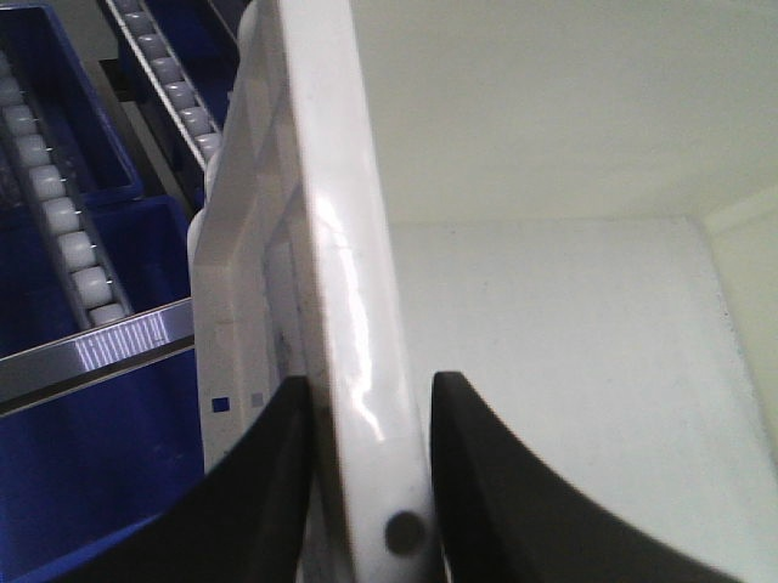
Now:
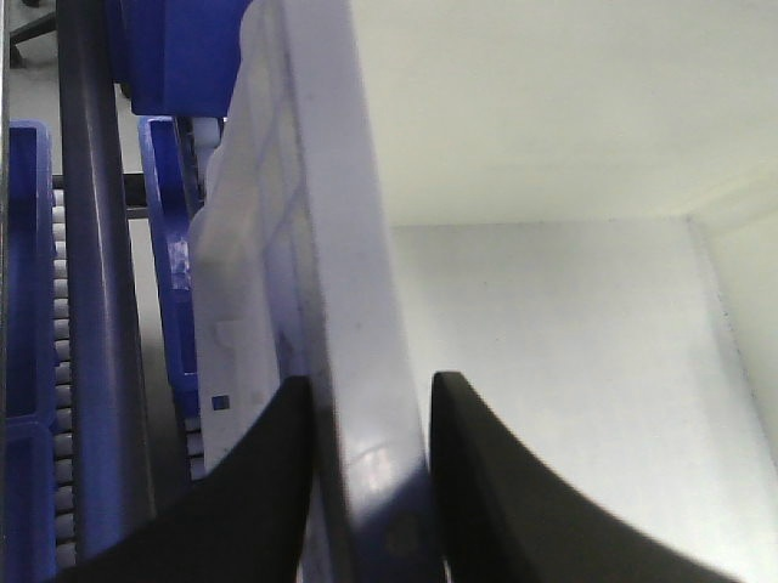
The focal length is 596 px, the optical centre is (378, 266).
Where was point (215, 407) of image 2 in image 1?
[215, 409]
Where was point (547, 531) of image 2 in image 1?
on the gripper
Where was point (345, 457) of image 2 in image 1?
moved
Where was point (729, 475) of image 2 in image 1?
[731, 476]
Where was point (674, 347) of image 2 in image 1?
[674, 349]
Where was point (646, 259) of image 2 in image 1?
[646, 260]
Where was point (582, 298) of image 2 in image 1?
[583, 299]
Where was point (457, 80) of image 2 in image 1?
[458, 82]
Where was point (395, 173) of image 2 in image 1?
[396, 174]
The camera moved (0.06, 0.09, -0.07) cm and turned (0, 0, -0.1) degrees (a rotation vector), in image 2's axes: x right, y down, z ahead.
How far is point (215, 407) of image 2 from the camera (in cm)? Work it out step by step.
Same point in image 1: (215, 409)
Lens distortion: small
Without the rotation = (215, 409) rotated by (0, 0, 0.1) degrees = (215, 409)
Shift in y = 409 - 407 = 2 px, too small to triangulate
Estimated depth ≈ 27.3 cm
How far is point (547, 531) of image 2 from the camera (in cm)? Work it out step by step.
Same point in image 1: it moves with the camera, so can't triangulate
Estimated depth ≈ 6.8 cm
